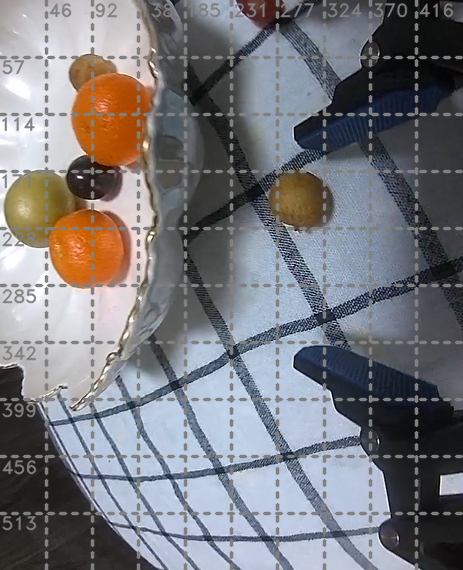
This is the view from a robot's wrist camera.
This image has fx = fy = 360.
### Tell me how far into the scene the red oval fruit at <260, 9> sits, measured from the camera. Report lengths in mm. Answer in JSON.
{"answer_mm": 119}

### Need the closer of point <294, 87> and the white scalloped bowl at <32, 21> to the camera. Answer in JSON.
{"answer": "point <294, 87>"}

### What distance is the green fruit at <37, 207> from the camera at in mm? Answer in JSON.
{"answer_mm": 183}

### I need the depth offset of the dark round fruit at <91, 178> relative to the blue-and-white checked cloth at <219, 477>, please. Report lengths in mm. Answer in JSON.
{"answer_mm": -27}

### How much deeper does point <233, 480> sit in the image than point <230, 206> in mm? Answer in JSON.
{"answer_mm": 33}

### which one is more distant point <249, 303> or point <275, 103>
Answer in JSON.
{"answer": "point <249, 303>"}

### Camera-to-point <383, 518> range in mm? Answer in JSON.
{"answer_mm": 146}

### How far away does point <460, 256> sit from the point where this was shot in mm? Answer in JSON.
{"answer_mm": 113}

